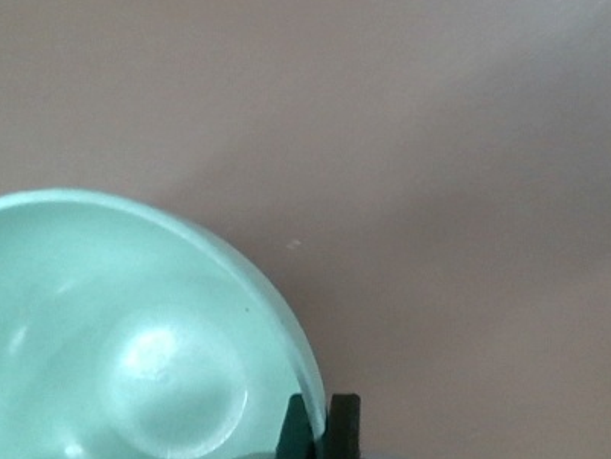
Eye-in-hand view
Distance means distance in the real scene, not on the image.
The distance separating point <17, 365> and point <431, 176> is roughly 0.255 meters.
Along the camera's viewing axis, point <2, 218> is 0.161 meters out.
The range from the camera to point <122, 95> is 0.400 meters.
